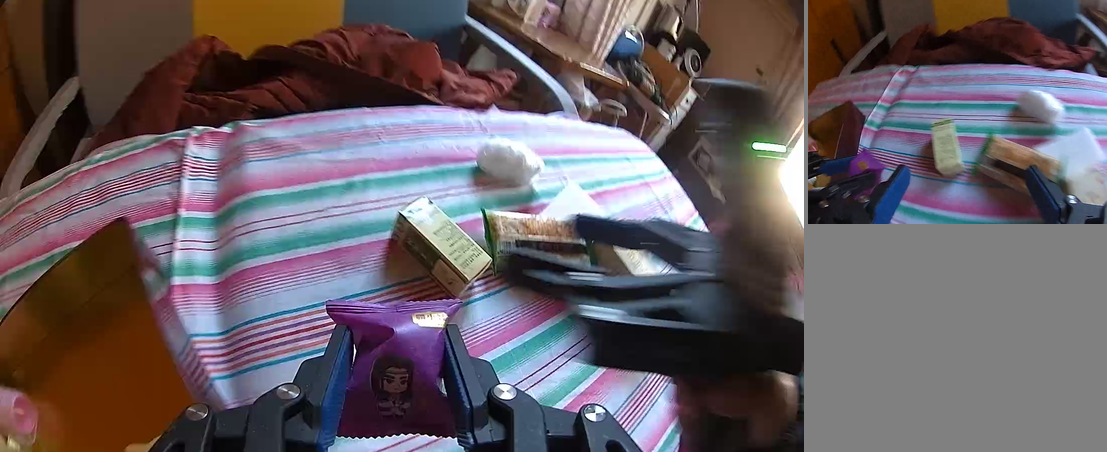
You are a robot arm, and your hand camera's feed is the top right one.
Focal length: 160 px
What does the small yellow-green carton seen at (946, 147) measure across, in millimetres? 34 mm
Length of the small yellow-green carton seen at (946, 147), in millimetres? 78 mm
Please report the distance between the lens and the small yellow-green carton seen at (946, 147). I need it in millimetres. 191 mm
